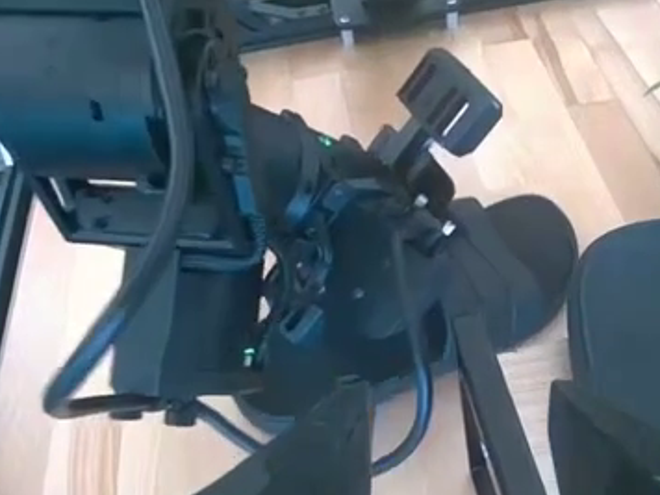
distance, fingertips to the black frame bar at pixel x=497, y=444: 8.5 centimetres
